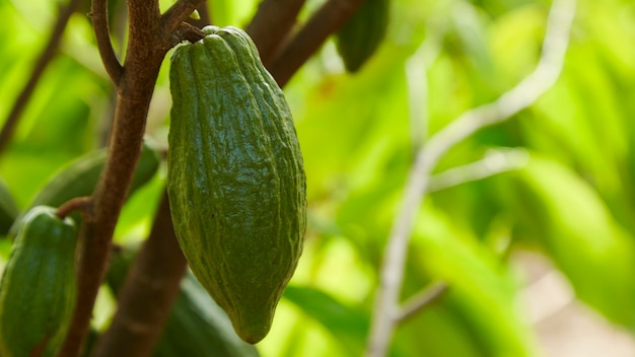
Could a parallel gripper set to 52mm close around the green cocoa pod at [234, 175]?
no
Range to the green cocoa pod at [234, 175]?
779mm
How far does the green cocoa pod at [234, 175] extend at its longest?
175mm
